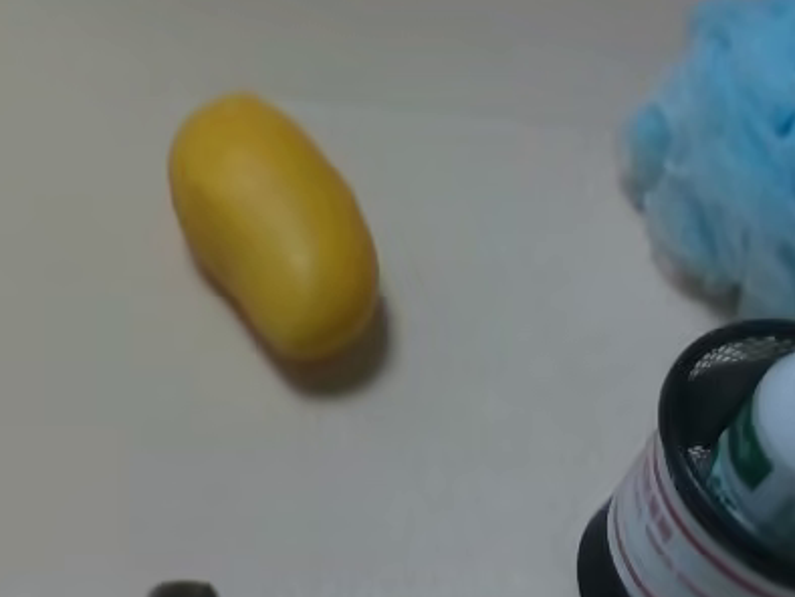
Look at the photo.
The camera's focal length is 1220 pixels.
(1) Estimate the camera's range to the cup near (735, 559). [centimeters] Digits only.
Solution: 32.5
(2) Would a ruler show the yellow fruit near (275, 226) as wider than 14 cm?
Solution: No
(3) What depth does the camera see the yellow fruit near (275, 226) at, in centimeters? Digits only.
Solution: 42.5
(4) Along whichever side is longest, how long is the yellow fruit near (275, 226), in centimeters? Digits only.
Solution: 10.5
